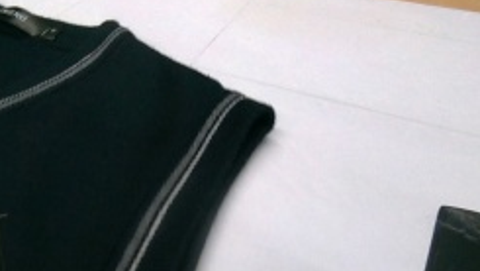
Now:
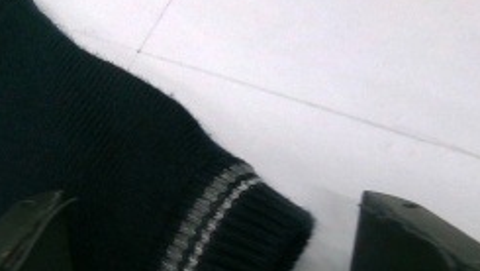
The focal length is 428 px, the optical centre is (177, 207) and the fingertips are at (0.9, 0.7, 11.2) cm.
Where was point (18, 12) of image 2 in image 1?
[131, 41]
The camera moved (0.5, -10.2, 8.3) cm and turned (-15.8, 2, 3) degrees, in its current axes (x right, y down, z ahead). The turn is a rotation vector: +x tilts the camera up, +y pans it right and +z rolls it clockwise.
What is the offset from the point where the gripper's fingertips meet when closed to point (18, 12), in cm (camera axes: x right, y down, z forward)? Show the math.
Same point in image 1: (131, 41)
Lens distortion: small
With the camera's turn undone = (131, 41) rotated by (15.8, -2, -3) degrees = (93, -113)
Disparity in y = -113 - 12 = -125 px
Pixels from centre = -113 - 207 = -320 px
Depth = (focal length * move down - pixels from centre * move ahead) / disparity = (428 * (-10.2) - (-320) * 8.3) / (-125) = (-4365.6 - (-2656)) / (-125) = -1709.6 / (-125) = 13.7 cm
Right of the camera = (x - centre x) * depth / focal length = (18 - 177) * 13.7 / 428 = -5.1 cm
Down from the camera = (y - centre y) * depth / focal length = (12 - 207) * 13.7 / 428 = -6.2 cm
Offset = (right, down, depth) - fingertips = (-5.1, -6.2, 13.7) - (0.9, 0.7, 11.2) = (-6.0, -6.9, 2.5) cm
Would the fingertips close on that exact spot? no
